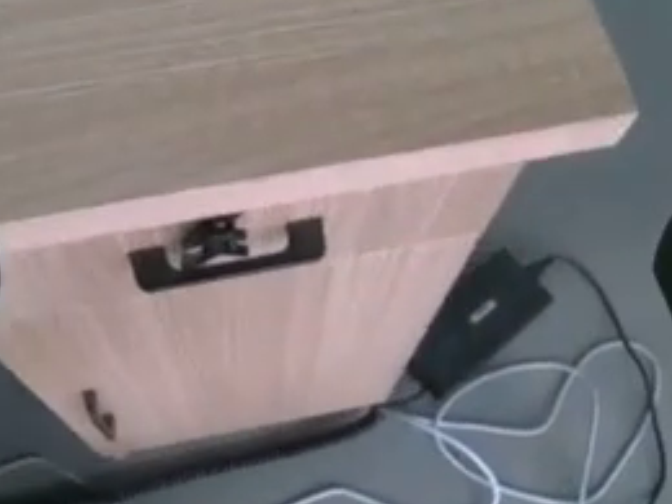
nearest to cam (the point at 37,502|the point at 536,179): point at 37,502
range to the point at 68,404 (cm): 62.9
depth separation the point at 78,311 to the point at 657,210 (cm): 77.6
